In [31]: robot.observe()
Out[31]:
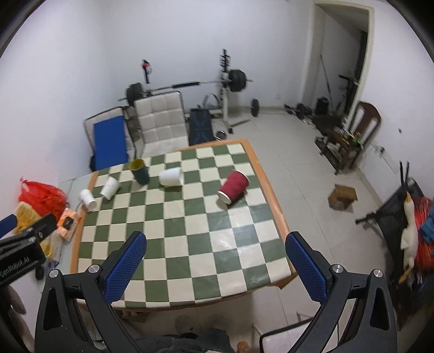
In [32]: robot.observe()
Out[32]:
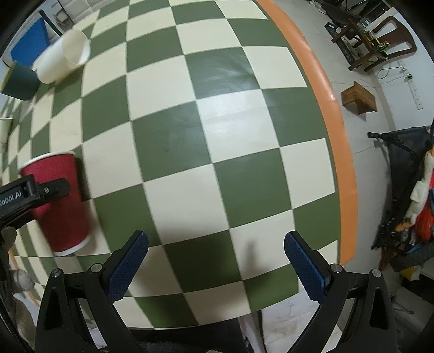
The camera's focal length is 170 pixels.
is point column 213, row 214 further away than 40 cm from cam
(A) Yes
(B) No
B
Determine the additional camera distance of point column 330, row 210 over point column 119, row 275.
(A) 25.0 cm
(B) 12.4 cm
B
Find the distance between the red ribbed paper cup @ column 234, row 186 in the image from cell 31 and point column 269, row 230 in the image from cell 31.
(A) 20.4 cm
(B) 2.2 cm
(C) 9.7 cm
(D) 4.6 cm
A
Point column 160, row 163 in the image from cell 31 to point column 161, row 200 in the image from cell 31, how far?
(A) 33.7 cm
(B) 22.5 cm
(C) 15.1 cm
B
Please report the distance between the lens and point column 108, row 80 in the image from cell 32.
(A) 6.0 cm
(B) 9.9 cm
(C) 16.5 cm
C
